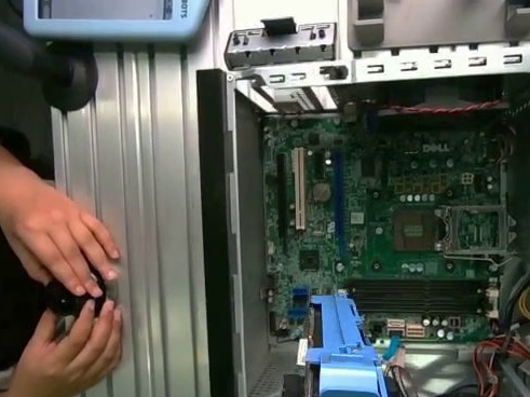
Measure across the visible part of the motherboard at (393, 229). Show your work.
Actual size ≈ 24.6 cm
Edge pixels: (266, 229), (508, 229)
Size in pixels = 508 − 266 = 242 px
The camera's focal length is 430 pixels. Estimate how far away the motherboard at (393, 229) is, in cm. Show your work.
Depth = focal length × actual size / size in pixels = 430 × 24.6 / 242 = 43.7 cm
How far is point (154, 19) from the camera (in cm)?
45.4
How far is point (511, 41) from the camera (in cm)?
43.0
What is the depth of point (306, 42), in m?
0.332
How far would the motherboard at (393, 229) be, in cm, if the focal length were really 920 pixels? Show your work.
Depth = focal length × actual size / size in pixels = 920 × 24.6 / 242 = 93.5 cm
